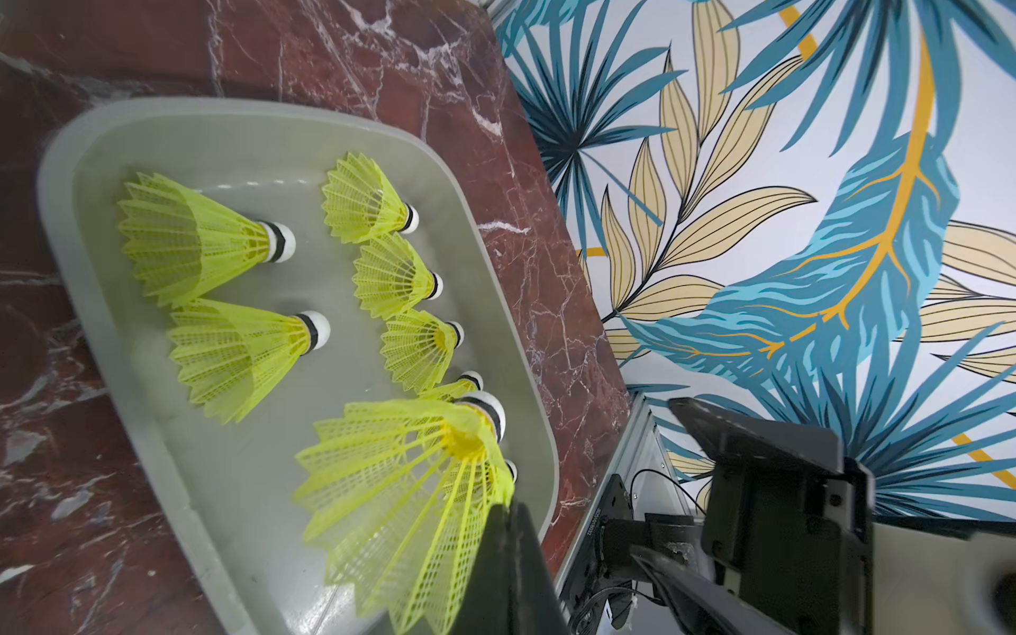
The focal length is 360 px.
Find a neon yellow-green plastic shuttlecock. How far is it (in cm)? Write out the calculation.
Position in the image: (192, 245)
Edge pixels: (174, 304), (216, 202)
Span in pixels = √((216 − 174)² + (304 − 202)²) = 110 px
True span ≈ 5.5 cm
Depth = focal length × true span ÷ span in pixels = 360 × 5.5 ÷ 110 = 18.0 cm
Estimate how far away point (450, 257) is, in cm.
35.7
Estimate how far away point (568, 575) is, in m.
0.41
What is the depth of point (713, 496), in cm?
21.7
